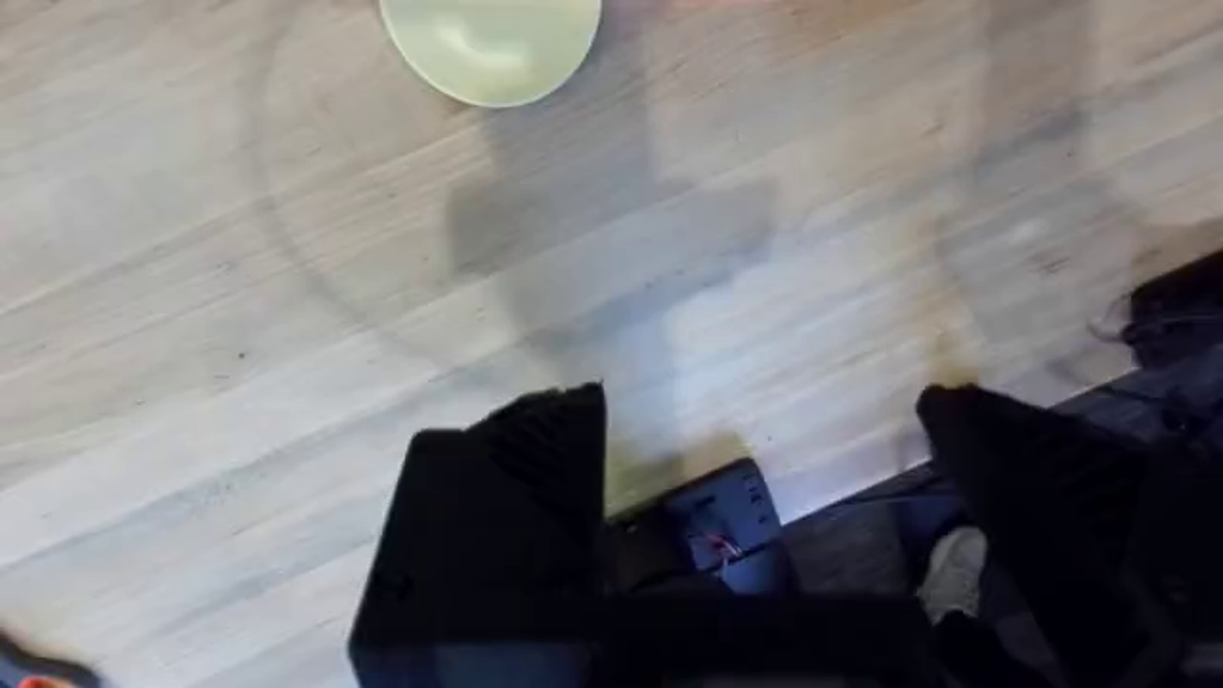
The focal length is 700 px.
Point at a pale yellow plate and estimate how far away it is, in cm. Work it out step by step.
Pixel: (493, 50)
Edges: (404, 53), (585, 53)
Span in the image = 585 − 404 = 181 px
Physical span ≈ 9.7 cm
Depth = focal length × physical span / span in the image = 700 × 9.7 / 181 = 37.5 cm
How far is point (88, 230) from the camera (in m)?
0.382
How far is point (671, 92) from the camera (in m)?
0.402
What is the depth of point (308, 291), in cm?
41.2
